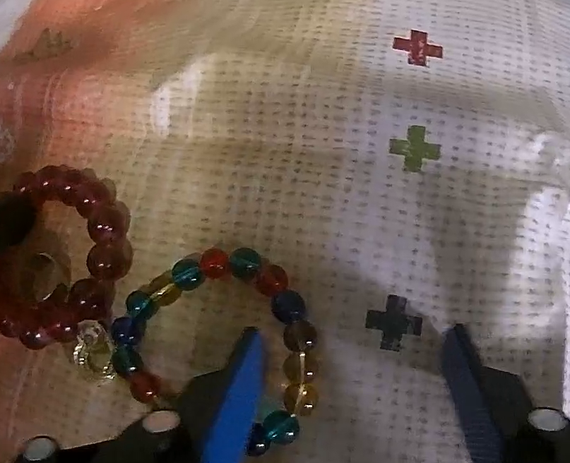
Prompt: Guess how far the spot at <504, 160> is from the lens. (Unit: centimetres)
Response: 13 centimetres

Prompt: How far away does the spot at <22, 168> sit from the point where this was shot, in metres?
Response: 0.16 metres

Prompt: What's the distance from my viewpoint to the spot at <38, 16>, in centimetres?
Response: 20 centimetres

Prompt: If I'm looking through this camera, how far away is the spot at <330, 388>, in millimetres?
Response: 113 millimetres

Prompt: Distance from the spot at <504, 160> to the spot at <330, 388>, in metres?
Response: 0.09 metres

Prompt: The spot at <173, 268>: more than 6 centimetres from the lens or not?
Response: yes

